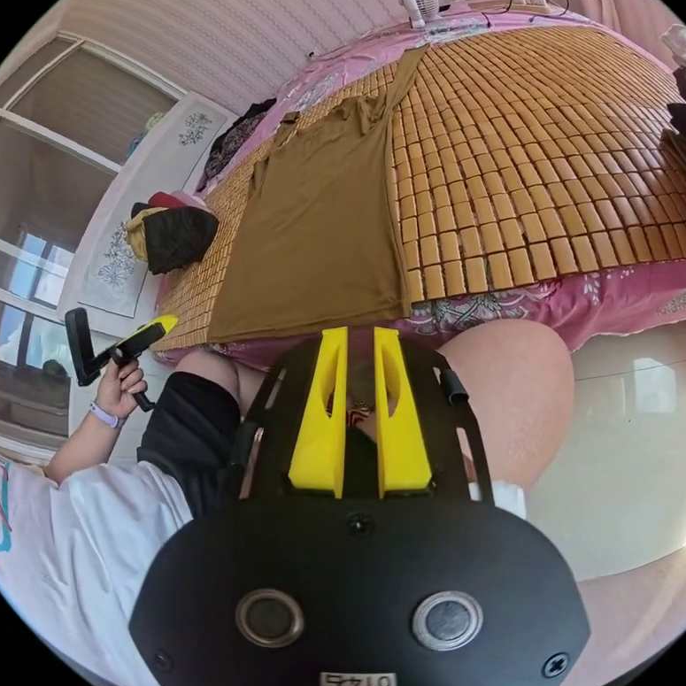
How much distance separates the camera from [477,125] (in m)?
0.225

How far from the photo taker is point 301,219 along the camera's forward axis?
0.393 metres

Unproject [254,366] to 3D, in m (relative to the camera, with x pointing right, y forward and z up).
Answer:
(-0.221, 0.598, -0.058)

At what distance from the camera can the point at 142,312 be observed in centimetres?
95.8

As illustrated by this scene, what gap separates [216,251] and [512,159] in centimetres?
68.4

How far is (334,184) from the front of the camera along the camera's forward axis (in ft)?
1.195

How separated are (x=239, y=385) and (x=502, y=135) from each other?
692mm

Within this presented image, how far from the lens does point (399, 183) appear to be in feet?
0.926

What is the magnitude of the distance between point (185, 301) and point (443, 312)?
2.450 ft

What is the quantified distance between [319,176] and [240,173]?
53.8cm

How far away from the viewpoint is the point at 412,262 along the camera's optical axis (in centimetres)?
24.9

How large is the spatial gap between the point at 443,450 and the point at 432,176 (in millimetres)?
315

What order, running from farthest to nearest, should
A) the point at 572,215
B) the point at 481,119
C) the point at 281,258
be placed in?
1. the point at 281,258
2. the point at 481,119
3. the point at 572,215

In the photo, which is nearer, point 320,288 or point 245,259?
point 320,288

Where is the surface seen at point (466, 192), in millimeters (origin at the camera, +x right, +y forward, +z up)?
(137, 224, 168)

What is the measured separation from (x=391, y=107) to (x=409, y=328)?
406 mm

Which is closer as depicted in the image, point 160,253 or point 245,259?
point 245,259

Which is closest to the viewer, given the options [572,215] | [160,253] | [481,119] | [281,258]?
[572,215]

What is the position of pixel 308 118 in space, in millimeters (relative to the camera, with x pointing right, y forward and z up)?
(-117, 552, 663)

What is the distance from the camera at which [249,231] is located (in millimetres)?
501

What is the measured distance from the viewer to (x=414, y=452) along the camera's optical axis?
0.064 meters

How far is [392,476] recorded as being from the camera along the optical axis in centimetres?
5.9

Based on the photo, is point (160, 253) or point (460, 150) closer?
point (460, 150)
